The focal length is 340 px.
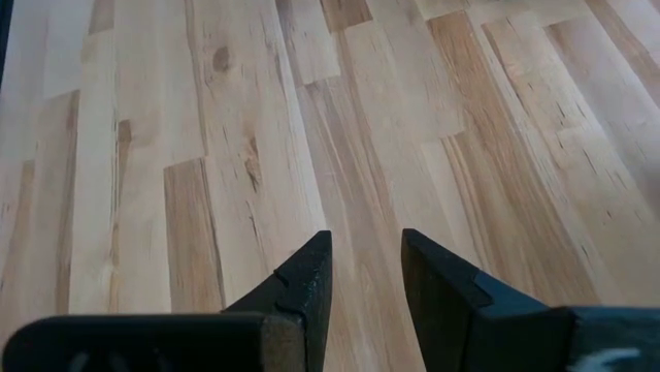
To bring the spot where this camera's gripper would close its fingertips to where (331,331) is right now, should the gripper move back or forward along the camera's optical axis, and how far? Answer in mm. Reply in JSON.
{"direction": "forward", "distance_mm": 125}

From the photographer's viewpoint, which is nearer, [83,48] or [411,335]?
[411,335]

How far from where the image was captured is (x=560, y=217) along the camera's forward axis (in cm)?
23.6

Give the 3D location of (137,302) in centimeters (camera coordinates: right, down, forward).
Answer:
(-15.7, 9.1, 26.2)

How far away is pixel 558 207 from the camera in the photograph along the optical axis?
23.8 centimetres

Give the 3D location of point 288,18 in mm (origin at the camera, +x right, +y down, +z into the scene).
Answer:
(-48, -169, 335)

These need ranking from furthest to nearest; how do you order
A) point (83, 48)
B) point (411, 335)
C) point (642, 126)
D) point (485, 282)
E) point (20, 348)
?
point (83, 48) → point (642, 126) → point (411, 335) → point (485, 282) → point (20, 348)

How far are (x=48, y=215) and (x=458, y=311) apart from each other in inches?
14.51

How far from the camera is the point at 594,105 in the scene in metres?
0.259

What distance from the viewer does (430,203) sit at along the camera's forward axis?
253 mm

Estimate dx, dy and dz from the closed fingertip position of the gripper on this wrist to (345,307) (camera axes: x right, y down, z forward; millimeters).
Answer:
(-3, 67, 129)

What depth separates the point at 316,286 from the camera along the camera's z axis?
69mm

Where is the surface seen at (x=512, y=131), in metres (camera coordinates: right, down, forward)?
(0.139, -0.043, 0.262)

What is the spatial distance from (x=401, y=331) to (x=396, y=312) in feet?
0.040

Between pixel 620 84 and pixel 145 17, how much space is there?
1.508 feet

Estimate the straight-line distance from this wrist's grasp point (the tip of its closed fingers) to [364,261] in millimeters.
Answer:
142

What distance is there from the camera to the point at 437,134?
0.270 meters

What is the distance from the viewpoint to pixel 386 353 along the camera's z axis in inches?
8.83

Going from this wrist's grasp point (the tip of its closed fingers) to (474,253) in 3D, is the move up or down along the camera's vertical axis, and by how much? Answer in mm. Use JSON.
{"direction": "down", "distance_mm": 29}

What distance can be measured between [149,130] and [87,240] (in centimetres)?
11.0

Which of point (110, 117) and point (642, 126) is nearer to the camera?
point (642, 126)

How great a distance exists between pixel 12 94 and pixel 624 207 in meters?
0.574

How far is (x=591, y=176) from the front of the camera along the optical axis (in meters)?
0.242

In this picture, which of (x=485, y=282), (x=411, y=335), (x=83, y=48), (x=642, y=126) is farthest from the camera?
(x=83, y=48)

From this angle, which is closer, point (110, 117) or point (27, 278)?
point (27, 278)

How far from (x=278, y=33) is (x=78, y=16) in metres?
0.251

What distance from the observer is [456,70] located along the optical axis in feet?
0.942
